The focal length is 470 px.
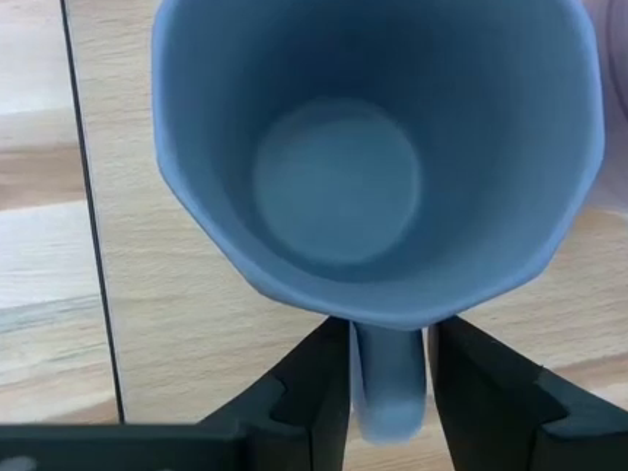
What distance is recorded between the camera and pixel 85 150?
22.2 cm

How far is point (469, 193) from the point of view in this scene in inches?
4.98

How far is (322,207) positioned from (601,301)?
0.18 metres

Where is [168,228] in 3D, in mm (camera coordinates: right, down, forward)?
(-67, -3, 222)

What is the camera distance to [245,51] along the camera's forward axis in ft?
0.39

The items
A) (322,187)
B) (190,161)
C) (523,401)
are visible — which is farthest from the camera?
(322,187)

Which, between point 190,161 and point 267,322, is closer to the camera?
point 190,161

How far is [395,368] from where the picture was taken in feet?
0.32

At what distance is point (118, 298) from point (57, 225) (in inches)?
1.68

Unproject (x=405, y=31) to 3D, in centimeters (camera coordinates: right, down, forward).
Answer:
(2.5, -5.4, 12.6)

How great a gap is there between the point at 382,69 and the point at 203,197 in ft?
0.25

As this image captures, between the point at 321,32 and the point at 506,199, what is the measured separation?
0.07m

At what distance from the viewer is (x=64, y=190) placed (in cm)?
22.1

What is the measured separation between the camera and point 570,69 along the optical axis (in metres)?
0.10

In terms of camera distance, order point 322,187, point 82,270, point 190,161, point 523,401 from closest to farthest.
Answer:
point 523,401 < point 190,161 < point 322,187 < point 82,270

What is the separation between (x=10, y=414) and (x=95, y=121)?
0.14 meters

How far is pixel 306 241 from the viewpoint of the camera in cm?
14.0

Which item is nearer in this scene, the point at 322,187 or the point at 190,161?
the point at 190,161

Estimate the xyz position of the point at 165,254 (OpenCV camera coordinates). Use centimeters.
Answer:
(-6.8, 0.9, 22.1)

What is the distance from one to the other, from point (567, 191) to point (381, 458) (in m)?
0.17

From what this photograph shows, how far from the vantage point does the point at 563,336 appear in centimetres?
23.1

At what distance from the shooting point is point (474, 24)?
11.4cm

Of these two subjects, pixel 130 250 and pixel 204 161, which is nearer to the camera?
pixel 204 161
